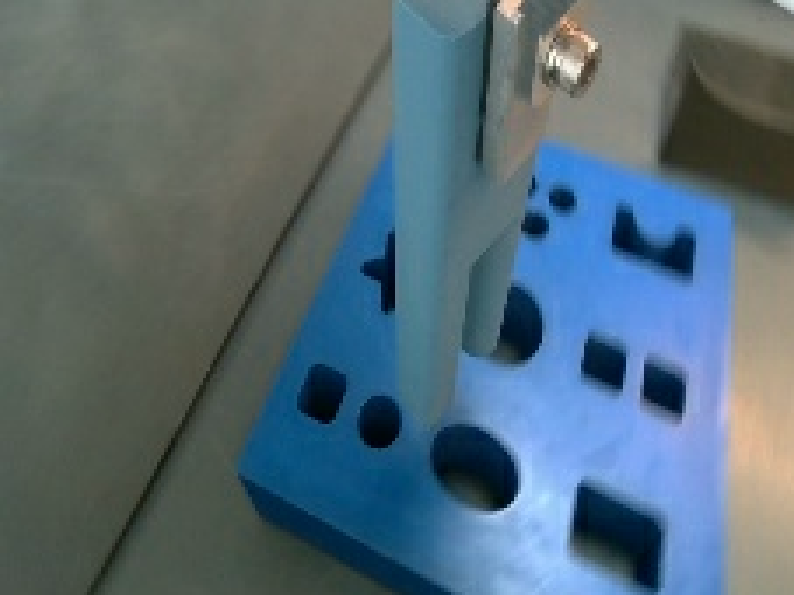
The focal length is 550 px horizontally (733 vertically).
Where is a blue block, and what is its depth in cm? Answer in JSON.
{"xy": [568, 505], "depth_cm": 26.5}
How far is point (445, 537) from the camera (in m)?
0.257
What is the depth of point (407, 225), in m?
0.163
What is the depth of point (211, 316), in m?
0.347
